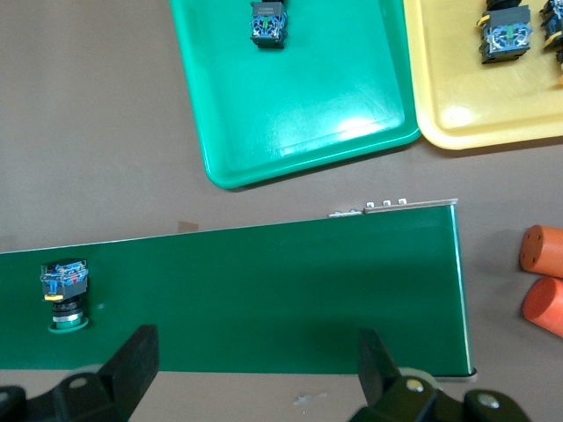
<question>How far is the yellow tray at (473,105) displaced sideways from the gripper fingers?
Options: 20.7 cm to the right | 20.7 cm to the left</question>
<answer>20.7 cm to the right</answer>
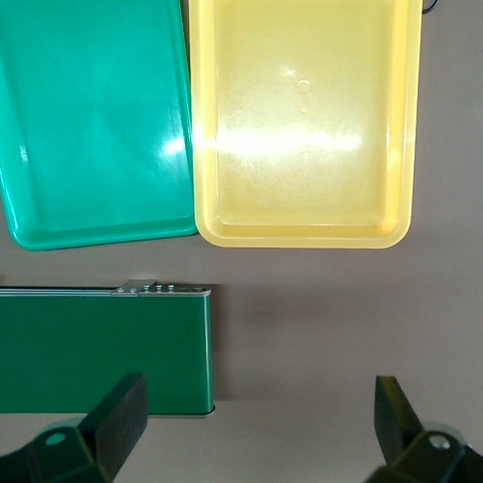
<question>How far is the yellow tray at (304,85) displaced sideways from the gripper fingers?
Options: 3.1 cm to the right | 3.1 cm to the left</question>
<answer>3.1 cm to the right</answer>
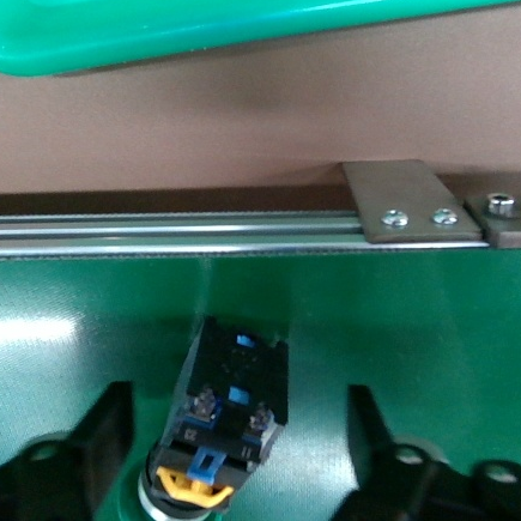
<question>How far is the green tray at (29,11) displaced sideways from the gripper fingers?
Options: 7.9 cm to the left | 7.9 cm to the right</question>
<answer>7.9 cm to the left</answer>
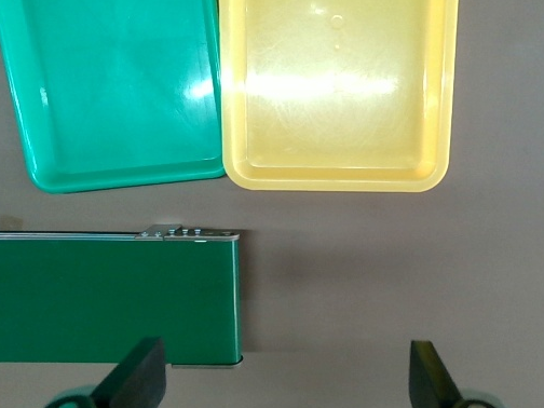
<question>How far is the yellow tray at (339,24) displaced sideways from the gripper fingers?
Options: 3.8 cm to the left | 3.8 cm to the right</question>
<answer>3.8 cm to the right</answer>
